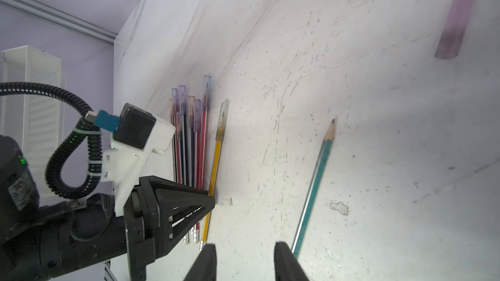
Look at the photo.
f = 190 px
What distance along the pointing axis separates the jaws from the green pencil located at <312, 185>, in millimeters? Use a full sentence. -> The forward offset of the green pencil located at <312, 185> from the gripper's fingertips along the gripper's pointing direction is 71 millimeters.
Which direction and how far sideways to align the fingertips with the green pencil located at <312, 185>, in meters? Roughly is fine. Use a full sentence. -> The lateral move that lines the hand up with the green pencil located at <312, 185> is 0.06 meters to the right.
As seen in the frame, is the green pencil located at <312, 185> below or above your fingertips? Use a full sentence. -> In the frame, the green pencil located at <312, 185> is above the fingertips.
